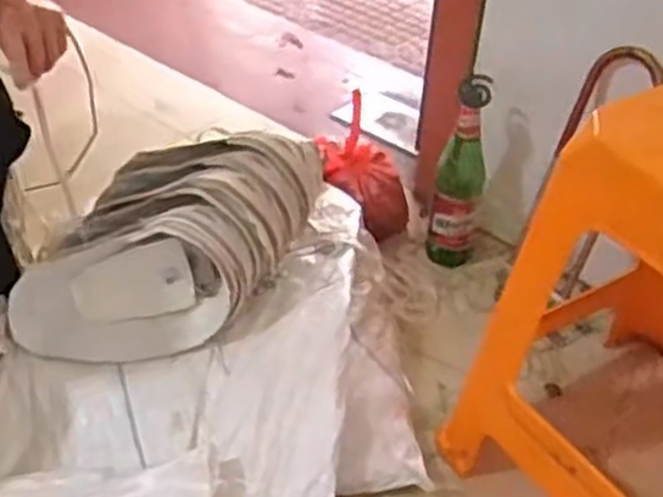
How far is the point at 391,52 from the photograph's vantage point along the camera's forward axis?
79.49 inches

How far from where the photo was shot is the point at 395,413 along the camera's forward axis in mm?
1088

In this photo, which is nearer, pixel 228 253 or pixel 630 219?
pixel 630 219

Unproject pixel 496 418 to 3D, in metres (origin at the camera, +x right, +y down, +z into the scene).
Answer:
(0.185, 0.191, 0.996)

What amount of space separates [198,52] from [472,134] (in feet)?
3.215

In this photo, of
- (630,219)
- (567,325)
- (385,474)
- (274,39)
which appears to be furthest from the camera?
(274,39)

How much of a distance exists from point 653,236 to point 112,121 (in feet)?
3.902

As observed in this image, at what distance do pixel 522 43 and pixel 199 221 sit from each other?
55.2cm

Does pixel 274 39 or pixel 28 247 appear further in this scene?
pixel 274 39

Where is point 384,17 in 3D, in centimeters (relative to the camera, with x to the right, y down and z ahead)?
(13.1, -57.2, 219.5)

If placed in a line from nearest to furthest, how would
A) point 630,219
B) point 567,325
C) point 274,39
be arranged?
point 630,219
point 567,325
point 274,39

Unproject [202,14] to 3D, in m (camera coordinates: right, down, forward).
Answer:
(-0.316, -0.576, 2.172)

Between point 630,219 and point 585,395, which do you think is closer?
point 630,219

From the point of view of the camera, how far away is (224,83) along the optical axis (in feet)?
6.218

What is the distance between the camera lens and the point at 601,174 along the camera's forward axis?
2.526 feet

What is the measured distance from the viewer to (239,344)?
3.584 ft

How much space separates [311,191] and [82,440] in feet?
1.407

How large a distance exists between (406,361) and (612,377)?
0.312 m

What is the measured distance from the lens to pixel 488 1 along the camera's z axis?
1.242m

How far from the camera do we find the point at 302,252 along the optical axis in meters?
1.227

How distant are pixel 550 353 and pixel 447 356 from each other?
5.43 inches

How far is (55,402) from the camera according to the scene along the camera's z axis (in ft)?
3.475

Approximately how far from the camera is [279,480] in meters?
0.983
